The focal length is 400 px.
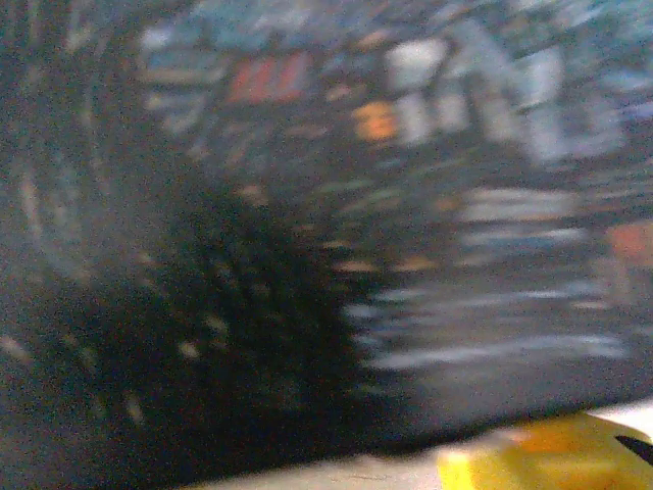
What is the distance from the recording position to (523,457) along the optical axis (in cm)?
5.8

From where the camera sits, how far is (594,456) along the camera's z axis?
0.191 ft

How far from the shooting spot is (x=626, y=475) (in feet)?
0.180
